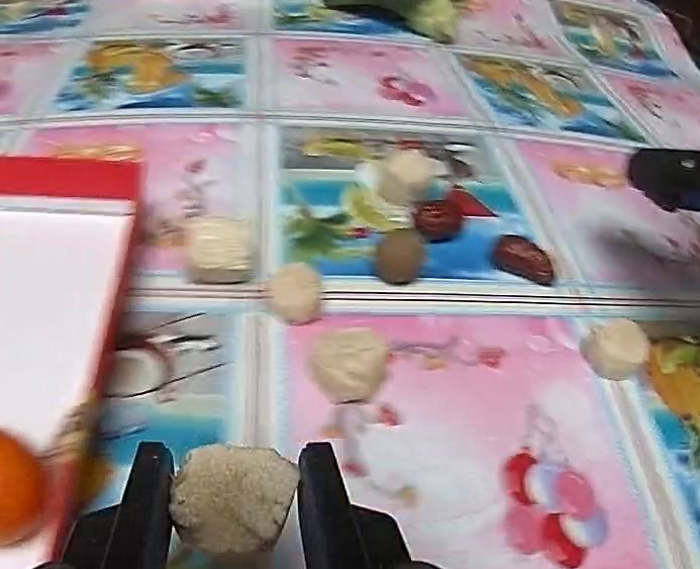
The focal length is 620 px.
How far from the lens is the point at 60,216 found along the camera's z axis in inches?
10.20

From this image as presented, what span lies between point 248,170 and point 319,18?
260 mm

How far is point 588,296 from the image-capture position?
273 millimetres

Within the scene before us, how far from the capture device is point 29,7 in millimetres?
483

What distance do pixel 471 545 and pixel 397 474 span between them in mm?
33

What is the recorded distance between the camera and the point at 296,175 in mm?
313

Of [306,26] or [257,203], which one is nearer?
[257,203]

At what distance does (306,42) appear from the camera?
454mm

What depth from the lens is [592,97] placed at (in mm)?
454

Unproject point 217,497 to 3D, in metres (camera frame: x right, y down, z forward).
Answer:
(-0.025, 0.041, 0.114)

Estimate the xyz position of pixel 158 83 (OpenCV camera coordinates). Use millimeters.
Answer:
(-122, -133, 380)

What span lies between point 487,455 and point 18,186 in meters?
0.23

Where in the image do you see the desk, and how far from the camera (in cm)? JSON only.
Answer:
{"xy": [443, 101], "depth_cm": 39.9}

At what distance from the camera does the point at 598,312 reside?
0.871ft

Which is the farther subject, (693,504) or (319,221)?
(319,221)

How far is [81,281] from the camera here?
23.1cm

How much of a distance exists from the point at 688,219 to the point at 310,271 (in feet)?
0.81

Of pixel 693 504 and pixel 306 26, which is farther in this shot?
pixel 306 26
